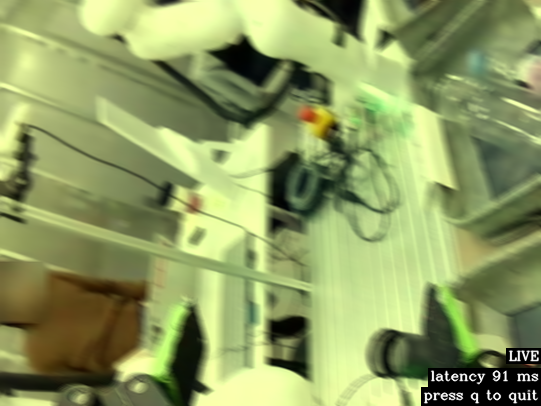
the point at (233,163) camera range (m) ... 1.33
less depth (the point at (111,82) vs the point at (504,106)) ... point at (504,106)
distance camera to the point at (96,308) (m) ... 1.75
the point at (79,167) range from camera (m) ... 3.39
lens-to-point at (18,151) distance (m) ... 0.54
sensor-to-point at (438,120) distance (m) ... 0.55
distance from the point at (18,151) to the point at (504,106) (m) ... 0.70
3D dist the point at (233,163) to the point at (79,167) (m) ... 2.58
